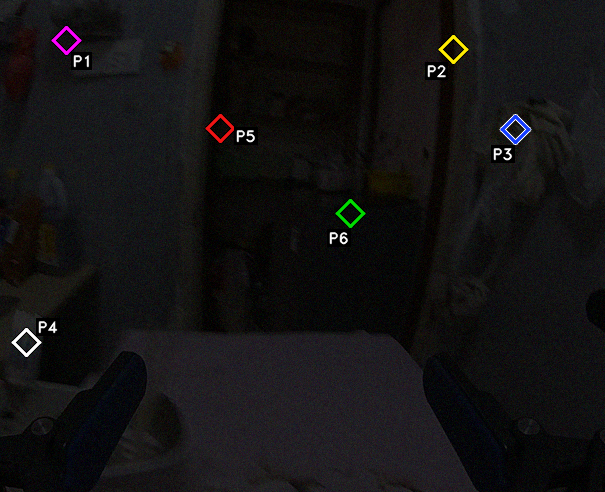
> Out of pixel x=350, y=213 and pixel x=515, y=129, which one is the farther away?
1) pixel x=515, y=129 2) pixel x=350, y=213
2) pixel x=350, y=213
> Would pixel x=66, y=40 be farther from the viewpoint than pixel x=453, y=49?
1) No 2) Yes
1) No
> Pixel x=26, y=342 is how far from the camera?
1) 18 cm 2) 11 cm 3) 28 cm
1) 18 cm
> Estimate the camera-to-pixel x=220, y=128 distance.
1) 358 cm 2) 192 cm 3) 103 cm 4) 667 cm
2) 192 cm
